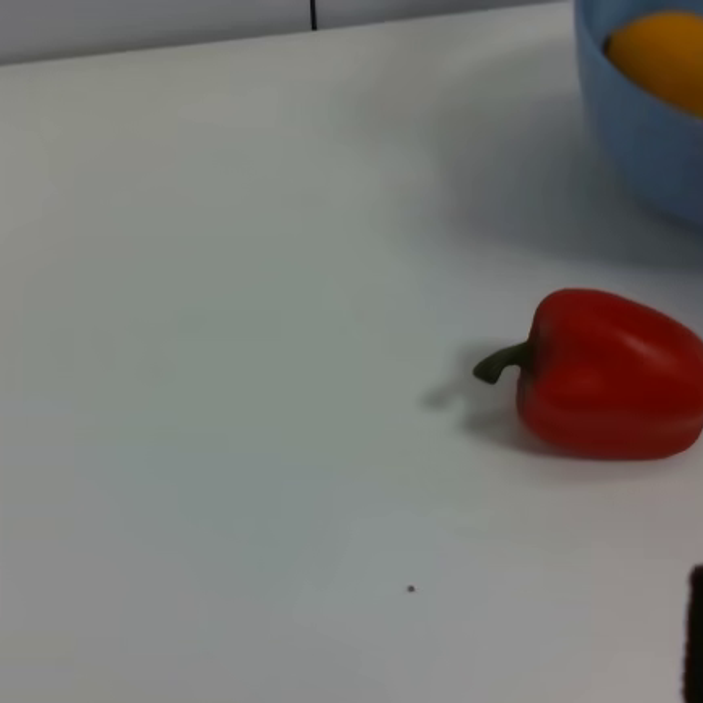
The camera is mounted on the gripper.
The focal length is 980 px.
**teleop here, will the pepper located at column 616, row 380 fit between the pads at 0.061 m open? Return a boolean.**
False

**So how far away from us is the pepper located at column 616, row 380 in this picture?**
About 16.5 in.

